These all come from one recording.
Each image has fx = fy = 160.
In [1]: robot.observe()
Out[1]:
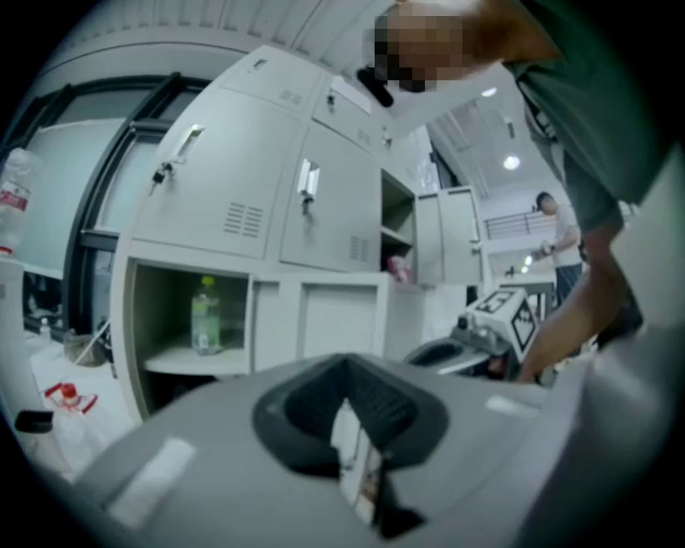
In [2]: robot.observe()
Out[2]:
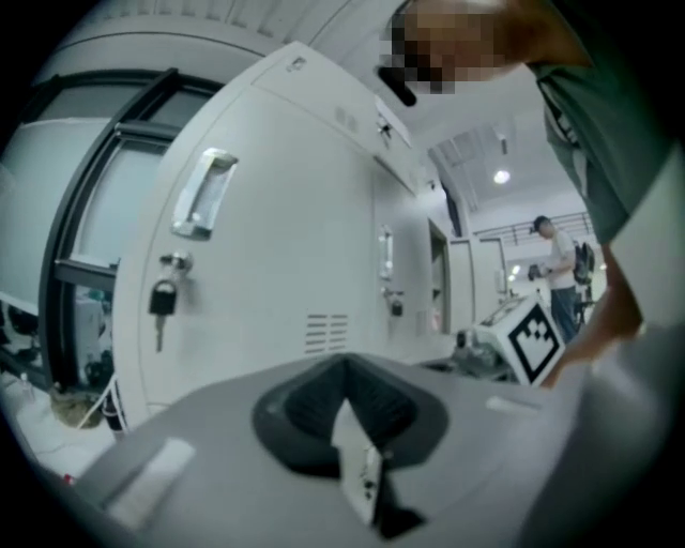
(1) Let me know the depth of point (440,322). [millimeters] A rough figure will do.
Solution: It's 629 millimeters away.
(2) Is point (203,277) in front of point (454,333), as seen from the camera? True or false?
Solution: true
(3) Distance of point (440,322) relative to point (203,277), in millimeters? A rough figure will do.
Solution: About 783 millimeters.
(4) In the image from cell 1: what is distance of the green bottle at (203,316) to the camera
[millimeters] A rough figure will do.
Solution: The camera is 290 millimeters from the green bottle at (203,316).
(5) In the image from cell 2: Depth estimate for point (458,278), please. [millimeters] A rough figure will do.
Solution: 607 millimeters or so.
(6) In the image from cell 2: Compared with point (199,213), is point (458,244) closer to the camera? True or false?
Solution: false
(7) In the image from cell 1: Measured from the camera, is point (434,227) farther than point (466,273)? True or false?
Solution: true
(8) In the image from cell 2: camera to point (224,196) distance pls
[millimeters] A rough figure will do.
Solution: Maybe 136 millimeters.
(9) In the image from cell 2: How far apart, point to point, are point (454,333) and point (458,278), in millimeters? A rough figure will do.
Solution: It comes to 234 millimeters.
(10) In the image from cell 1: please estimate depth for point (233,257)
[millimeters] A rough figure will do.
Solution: The depth is 258 millimeters.
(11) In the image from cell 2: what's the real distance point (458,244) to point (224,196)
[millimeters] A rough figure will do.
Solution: About 806 millimeters, straight-line.
